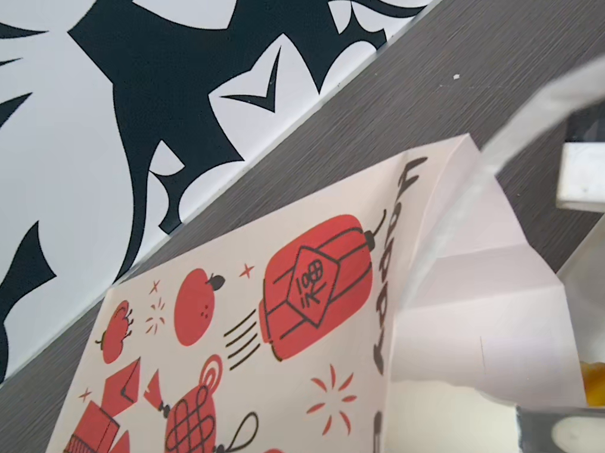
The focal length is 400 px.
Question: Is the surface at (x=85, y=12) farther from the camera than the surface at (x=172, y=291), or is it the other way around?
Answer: surface at (x=85, y=12)

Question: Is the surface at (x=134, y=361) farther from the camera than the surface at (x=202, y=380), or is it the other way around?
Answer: surface at (x=134, y=361)

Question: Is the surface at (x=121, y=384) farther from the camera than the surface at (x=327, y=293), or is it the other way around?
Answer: surface at (x=121, y=384)

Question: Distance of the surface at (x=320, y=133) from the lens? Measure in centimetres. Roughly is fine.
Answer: 46

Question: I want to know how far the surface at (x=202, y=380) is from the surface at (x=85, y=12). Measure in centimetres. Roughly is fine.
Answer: 32

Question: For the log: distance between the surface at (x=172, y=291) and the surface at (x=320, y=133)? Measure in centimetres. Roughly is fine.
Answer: 28

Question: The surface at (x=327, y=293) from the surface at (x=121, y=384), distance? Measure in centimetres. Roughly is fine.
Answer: 15

